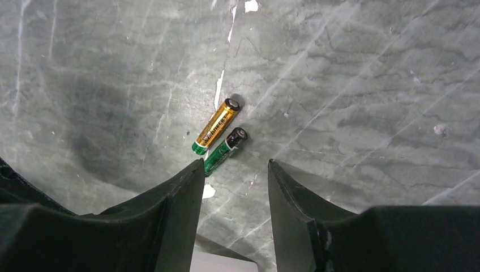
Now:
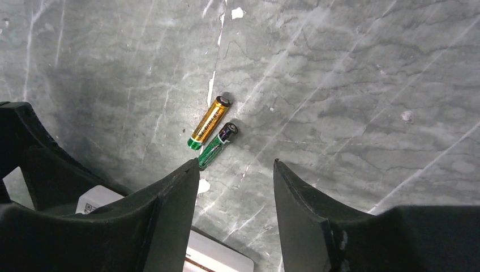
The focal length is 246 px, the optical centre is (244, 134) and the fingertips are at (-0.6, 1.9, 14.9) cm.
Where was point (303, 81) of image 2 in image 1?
[323, 86]
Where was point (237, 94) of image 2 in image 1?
[248, 97]
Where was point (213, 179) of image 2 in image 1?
[218, 185]
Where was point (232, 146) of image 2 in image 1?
[240, 152]
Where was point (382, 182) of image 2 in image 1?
[405, 198]
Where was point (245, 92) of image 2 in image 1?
[257, 94]
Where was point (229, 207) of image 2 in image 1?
[235, 215]
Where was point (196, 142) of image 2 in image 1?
[201, 147]
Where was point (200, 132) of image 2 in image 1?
[206, 137]
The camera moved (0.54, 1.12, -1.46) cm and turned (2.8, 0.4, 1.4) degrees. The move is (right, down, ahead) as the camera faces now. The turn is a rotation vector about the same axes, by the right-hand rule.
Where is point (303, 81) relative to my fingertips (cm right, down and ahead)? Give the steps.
Match in image 1: (323, 86)
Lens distortion: small
Without the rotation = (323, 86) rotated by (-2.8, -0.4, -1.4) degrees = (319, 97)
Disparity in x = 319 - 303 = 16 px
Pixels from centre = 319 - 244 = 75 px
Depth = (focal length * move right - pixels from centre * move ahead) / disparity = (246 * 0.54 - 75 * (-1.46)) / 16 = (132.84 - (-109.5)) / 16 = 242.34 / 16 = 15.1 cm
Right of the camera = (x - centre x) * depth / focal length = (303 - 244) * 15.1 / 246 = 3.6 cm
Down from the camera = (y - centre y) * depth / focal length = (81 - 134) * 15.1 / 246 = -3.3 cm
From the fingertips = (right, down, depth) - fingertips = (3.6, -3.3, 15.1) - (-0.6, 1.9, 14.9) = (4.2, -5.2, 0.2) cm
Between the fingers? no
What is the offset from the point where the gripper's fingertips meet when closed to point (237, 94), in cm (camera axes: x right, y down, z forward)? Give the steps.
Match in image 1: (248, 97)
Lens distortion: small
Without the rotation = (248, 97) rotated by (-2.8, -0.4, -1.4) degrees = (246, 109)
Disparity in y = 109 - 94 = 15 px
Pixels from centre = 109 - 134 = -25 px
Depth = (focal length * move down - pixels from centre * move ahead) / disparity = (246 * 1.12 - (-25) * (-1.46)) / 15 = (275.52 - 36.5) / 15 = 239.02 / 15 = 15.9 cm
Right of the camera = (x - centre x) * depth / focal length = (237 - 244) * 15.9 / 246 = -0.5 cm
Down from the camera = (y - centre y) * depth / focal length = (94 - 134) * 15.9 / 246 = -2.6 cm
From the fingertips = (right, down, depth) - fingertips = (-0.5, -2.6, 15.9) - (-0.6, 1.9, 14.9) = (0.1, -4.5, 1.0) cm
Between the fingers? no
